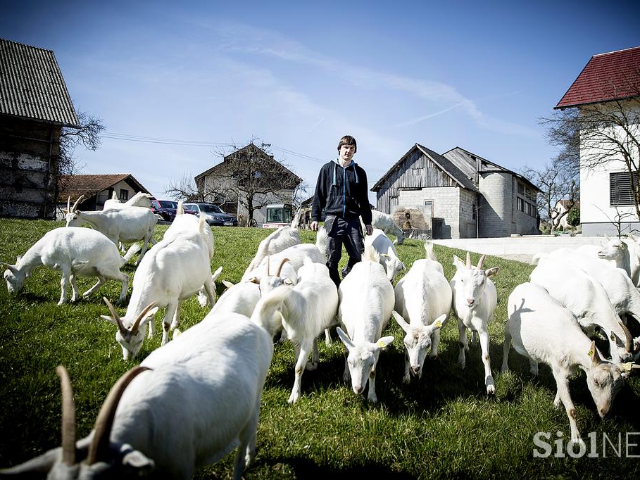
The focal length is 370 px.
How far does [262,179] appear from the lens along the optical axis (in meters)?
38.4

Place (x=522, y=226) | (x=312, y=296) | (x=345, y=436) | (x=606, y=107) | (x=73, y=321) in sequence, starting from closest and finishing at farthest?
(x=345, y=436) < (x=312, y=296) < (x=73, y=321) < (x=606, y=107) < (x=522, y=226)

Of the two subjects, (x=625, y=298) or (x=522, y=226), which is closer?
(x=625, y=298)

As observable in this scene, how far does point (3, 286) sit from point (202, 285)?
3996 millimetres

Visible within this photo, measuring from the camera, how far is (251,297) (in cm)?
462

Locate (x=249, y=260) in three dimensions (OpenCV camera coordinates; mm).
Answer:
(-2105, 598, 11298)

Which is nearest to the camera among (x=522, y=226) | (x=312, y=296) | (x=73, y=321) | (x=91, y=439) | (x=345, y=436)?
(x=91, y=439)

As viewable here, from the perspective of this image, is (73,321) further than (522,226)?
No

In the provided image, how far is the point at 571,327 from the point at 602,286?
210 cm

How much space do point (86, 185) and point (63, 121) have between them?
2738 centimetres

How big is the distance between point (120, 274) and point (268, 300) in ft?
17.3

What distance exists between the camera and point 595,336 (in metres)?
7.11

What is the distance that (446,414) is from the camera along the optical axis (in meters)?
4.00

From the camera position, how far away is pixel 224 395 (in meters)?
2.37

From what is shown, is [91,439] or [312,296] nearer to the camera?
[91,439]

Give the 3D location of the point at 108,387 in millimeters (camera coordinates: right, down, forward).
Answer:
(-2231, 1559, 4022)

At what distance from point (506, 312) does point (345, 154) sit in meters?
5.47

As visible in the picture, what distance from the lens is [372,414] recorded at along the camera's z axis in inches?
154

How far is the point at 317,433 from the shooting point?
358cm

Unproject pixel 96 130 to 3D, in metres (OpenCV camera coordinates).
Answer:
(-12.75, -6.28, 21.77)

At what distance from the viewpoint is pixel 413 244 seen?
18.9 meters

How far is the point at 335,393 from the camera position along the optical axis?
14.1ft

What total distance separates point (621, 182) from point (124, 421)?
942 inches
